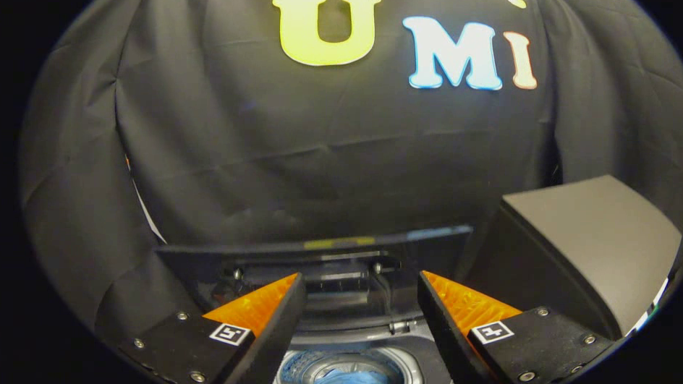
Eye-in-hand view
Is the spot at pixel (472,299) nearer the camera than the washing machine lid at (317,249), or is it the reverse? the spot at pixel (472,299)
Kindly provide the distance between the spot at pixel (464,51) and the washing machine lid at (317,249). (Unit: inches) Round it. 33 in
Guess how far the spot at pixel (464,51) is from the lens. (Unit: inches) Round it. 23 in
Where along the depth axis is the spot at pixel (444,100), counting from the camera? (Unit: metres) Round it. 0.67 m
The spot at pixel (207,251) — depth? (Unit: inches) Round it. 8 in
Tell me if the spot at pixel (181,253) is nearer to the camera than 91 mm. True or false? false
